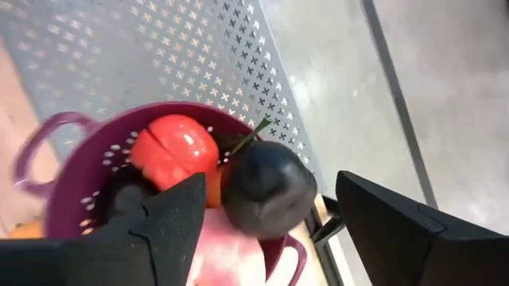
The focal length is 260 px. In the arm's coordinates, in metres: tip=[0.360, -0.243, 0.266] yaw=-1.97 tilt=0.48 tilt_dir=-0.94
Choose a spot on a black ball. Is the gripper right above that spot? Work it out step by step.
Black ball: at (266, 191)
Going straight down, the gripper lands at: (260, 179)
Offset right in the picture ≈ 0.003 m
Offset up in the picture ≈ -0.005 m
Picture right, in the arm's axes = (cos(yaw), sin(yaw)) = (cos(-1.97), sin(-1.97)) = (-0.389, -0.921)
Picture up, in the arm's axes = (-sin(yaw), cos(yaw)) = (0.921, -0.389)
Move = offset right × picture right + offset up × picture up = 0.003 × (-0.389, -0.921) + (-0.005) × (0.921, -0.389) = (-0.006, -0.001) m
Target = tip + move = (0.360, -0.243) + (-0.006, -0.001) = (0.354, -0.244) m
Distance to move = √((-0.006)² + (-0.001)²) = 0.006 m
Lined up (within 0.02 m)? 0.006 < 0.02, so yes
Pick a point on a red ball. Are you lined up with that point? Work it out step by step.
Red ball: at (172, 151)
Going straight down, the gripper lands at: (260, 179)
Offset right in the picture ≈ -0.046 m
Offset up in the picture ≈ 0.015 m
Picture right, in the arm's axes = (cos(yaw), sin(yaw)) = (cos(-1.97), sin(-1.97)) = (-0.389, -0.921)
Picture up, in the arm's axes = (-sin(yaw), cos(yaw)) = (0.921, -0.389)
Move = offset right × picture right + offset up × picture up = -0.046 × (-0.389, -0.921) + 0.015 × (0.921, -0.389) = (0.032, 0.037) m
Target = tip + move = (0.360, -0.243) + (0.032, 0.037) = (0.392, -0.206) m
Distance to move = √(0.032² + 0.037²) = 0.049 m
Lined up (within 0.02 m)? 0.049 ≥ 0.02, so no
